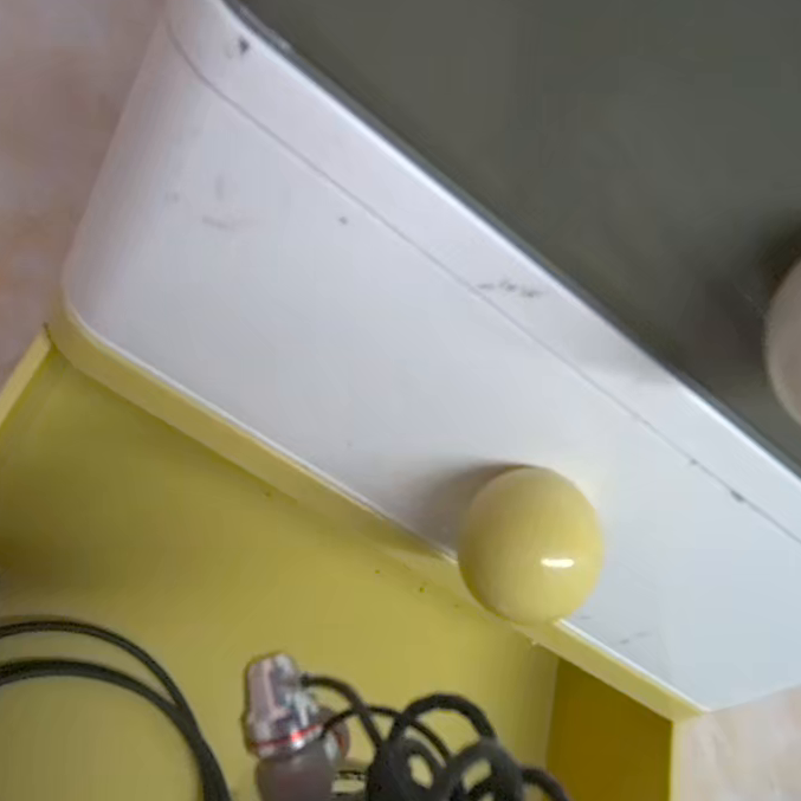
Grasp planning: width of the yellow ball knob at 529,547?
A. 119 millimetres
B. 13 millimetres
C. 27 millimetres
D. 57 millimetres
C
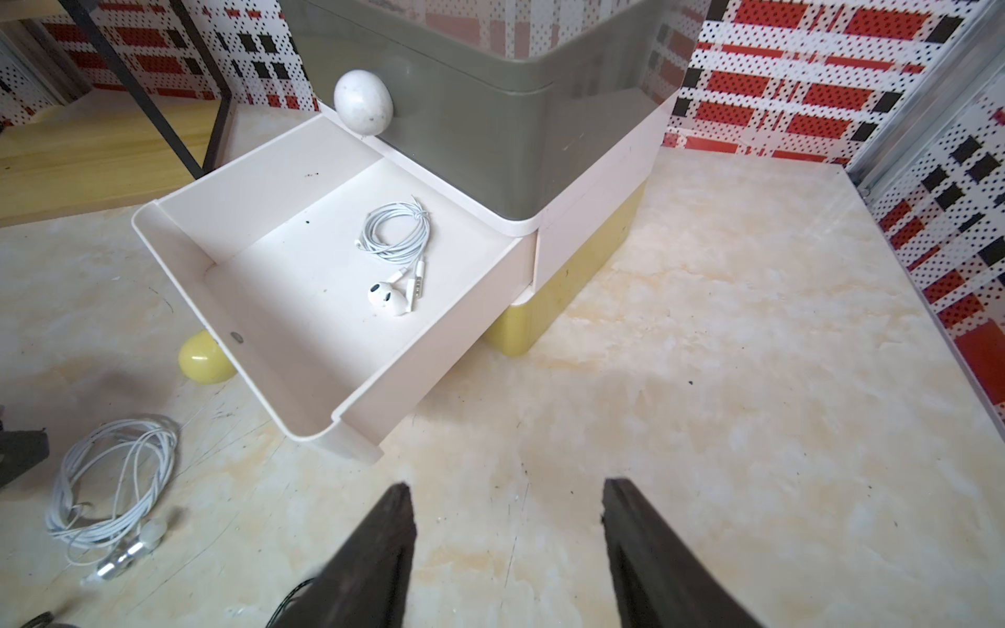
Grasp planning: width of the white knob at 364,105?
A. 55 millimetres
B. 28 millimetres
B
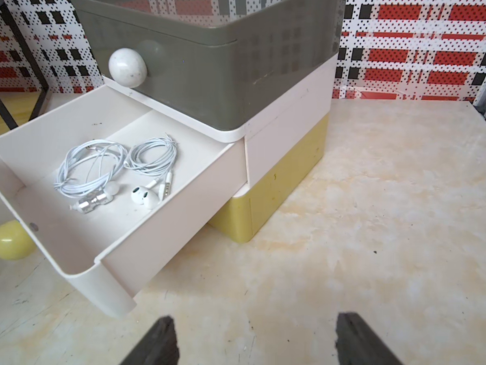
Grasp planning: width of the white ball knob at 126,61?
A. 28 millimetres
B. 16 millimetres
A
